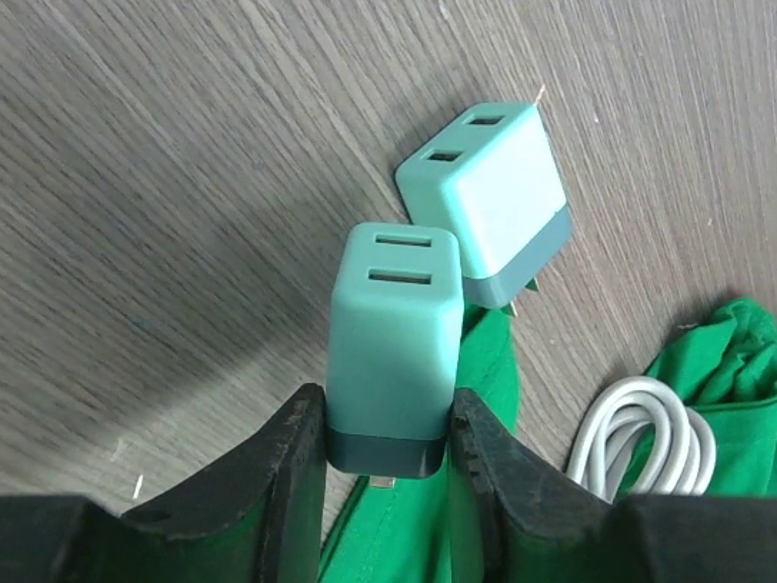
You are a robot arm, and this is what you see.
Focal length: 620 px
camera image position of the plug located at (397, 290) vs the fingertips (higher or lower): Higher.
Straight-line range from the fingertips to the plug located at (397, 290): 4.5 centimeters.
